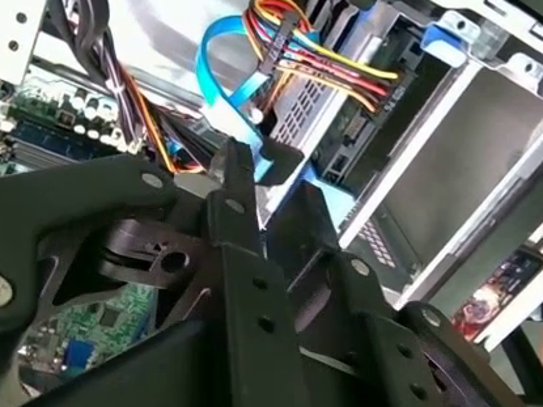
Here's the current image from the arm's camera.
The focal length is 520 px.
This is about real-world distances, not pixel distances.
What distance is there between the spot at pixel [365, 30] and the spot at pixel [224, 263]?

about 16.0cm

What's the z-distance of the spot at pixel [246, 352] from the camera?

about 7.4cm

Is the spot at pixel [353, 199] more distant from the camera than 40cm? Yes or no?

no

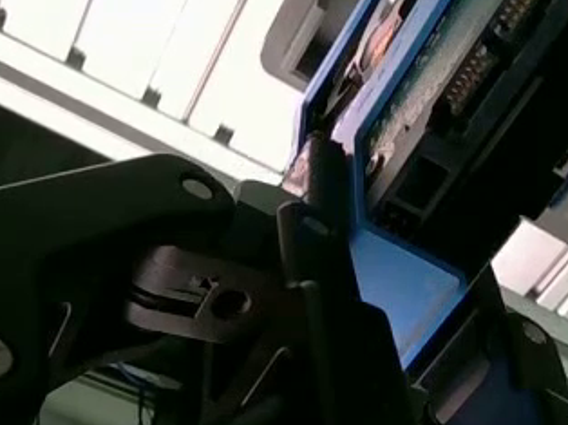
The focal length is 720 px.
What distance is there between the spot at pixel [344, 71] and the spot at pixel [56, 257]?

about 14.8cm

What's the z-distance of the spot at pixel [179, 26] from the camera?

about 35.1cm

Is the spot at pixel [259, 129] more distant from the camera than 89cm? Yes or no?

no

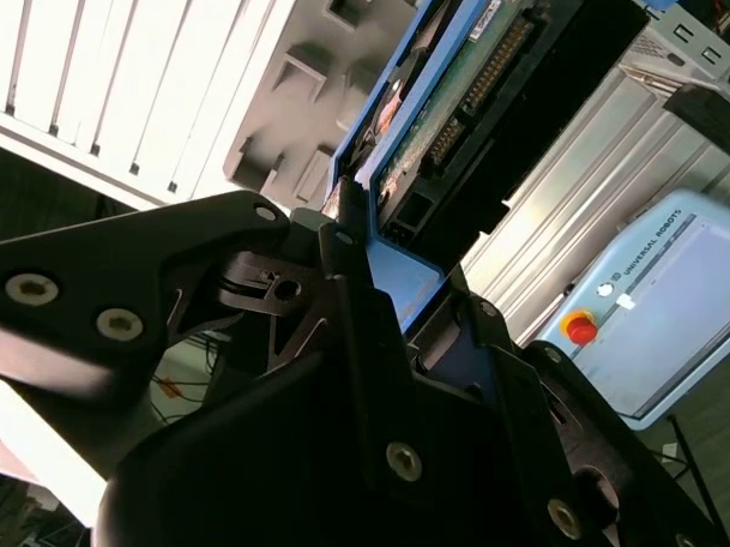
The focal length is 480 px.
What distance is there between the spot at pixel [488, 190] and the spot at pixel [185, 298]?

about 8.0cm

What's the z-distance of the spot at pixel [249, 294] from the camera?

about 10.6cm

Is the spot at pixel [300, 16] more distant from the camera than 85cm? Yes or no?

no

